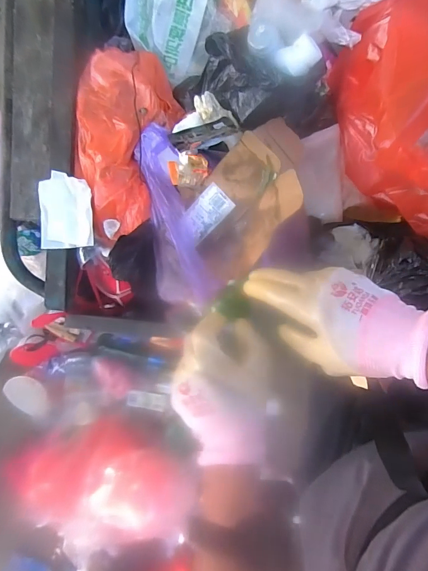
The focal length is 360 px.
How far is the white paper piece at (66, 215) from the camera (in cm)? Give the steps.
Edge pixels: (64, 172), (64, 249)
Physical size ≈ 12.8 cm
Size in pixels = 249 − 172 = 77 px
Distance from the camera = focal length × physical size / size in pixels = 360 × 12.8 / 77 = 59.8 cm
